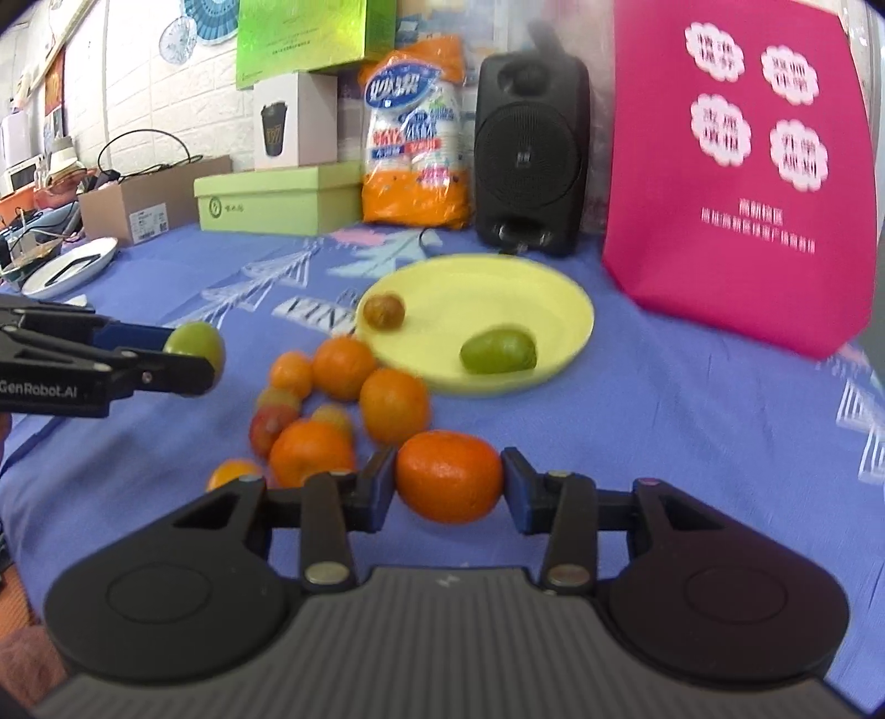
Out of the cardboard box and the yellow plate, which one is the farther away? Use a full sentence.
Between the cardboard box and the yellow plate, the one lying at greater depth is the cardboard box.
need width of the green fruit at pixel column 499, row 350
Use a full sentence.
The green fruit at pixel column 499, row 350 measures 1.2 in across.
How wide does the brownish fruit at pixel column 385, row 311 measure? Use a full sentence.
A grasp on the brownish fruit at pixel column 385, row 311 requires a jaw opening of about 1.3 in.
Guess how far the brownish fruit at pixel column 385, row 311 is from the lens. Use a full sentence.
The brownish fruit at pixel column 385, row 311 appears at a camera distance of 12.2 in.
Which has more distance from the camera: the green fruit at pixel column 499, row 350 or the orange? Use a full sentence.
Of the orange and the green fruit at pixel column 499, row 350, the one with the larger depth is the green fruit.
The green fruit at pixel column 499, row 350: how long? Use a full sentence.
The maximum extent of the green fruit at pixel column 499, row 350 is roughly 1.9 in.
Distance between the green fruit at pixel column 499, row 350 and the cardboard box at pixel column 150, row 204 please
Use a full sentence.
As the crow flies, the green fruit at pixel column 499, row 350 to the cardboard box is 27.3 in.
